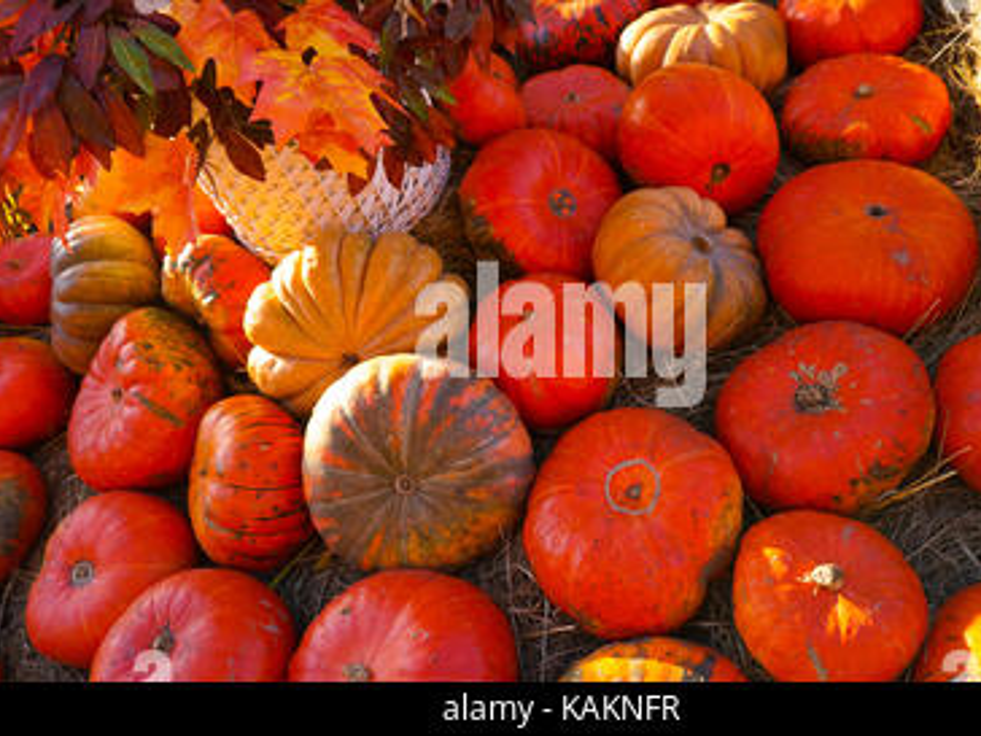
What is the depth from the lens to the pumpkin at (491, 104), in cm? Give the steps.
Opposite edges: (473, 55), (473, 144)
Actual size parallel to the image plane: about 31.6 cm
Size in the image = 144 - 55 = 89 px
Focal length: about 850 px
Depth = focal length * actual size / size in the image = 850 * 31.6 / 89 = 301.8 cm
